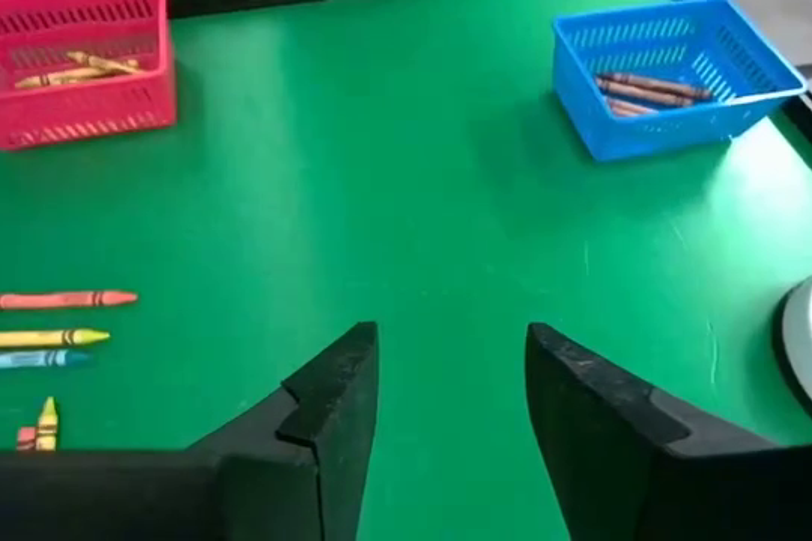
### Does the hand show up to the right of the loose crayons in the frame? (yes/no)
Yes

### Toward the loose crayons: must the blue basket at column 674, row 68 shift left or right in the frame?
left

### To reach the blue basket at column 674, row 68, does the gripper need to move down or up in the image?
up

